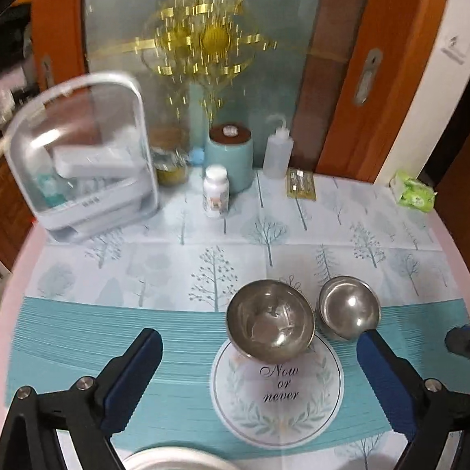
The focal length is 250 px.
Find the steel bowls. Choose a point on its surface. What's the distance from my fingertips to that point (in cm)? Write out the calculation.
Where the fingertips would meet: at (256, 328), depth ≈ 13.1 cm
Steel bowls: at (271, 321), depth ≈ 35.3 cm
Forward = object depth − fingertip depth = 35.3 − 13.1 = 22.2 cm
Right of the fingertips ≈ 2.1 cm
Down from the fingertips ≈ 5.0 cm
Straight-line distance = √(forward² + right² + down²) = √(22.2² + 2.1² + 5.0²) = 22.9 cm
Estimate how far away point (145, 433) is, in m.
0.263
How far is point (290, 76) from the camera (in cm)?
45.3
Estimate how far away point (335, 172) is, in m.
0.657
